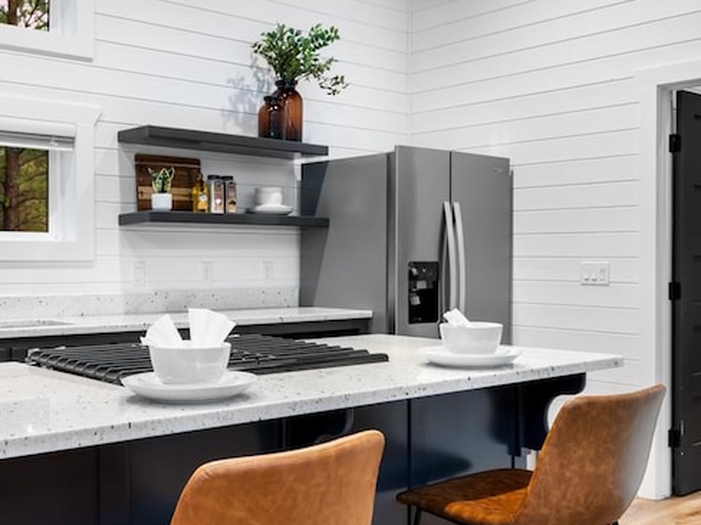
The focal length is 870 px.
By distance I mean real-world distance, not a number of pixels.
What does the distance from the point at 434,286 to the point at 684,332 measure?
1.25m

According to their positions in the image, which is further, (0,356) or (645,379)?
(645,379)

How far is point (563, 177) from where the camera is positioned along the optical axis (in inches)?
185

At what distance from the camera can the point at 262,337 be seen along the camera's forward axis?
2.59 metres

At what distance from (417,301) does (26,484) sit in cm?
307

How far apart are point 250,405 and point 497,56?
3954 millimetres

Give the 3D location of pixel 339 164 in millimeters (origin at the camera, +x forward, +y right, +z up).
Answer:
(4711, -59, 531)

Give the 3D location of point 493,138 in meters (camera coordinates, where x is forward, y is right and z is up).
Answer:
(5.07, 0.83, 0.72)

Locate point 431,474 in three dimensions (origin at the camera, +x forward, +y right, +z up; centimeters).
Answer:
(230, 21, -56)

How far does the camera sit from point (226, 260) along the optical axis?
15.4 feet

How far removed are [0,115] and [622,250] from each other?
3.03 meters

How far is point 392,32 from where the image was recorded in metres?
5.51

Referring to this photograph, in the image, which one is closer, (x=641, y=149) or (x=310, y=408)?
(x=310, y=408)

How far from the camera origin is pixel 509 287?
4934mm

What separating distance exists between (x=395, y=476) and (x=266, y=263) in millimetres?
2780

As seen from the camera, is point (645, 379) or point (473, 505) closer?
point (473, 505)

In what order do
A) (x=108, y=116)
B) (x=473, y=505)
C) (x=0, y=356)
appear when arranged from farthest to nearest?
1. (x=108, y=116)
2. (x=0, y=356)
3. (x=473, y=505)

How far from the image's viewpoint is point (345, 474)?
4.64 ft

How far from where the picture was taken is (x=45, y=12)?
4.11 meters

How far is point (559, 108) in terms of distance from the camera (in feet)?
15.6

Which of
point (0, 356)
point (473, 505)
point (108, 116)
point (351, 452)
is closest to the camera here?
point (351, 452)

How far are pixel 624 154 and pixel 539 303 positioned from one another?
36.4 inches

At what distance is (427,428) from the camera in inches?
89.3
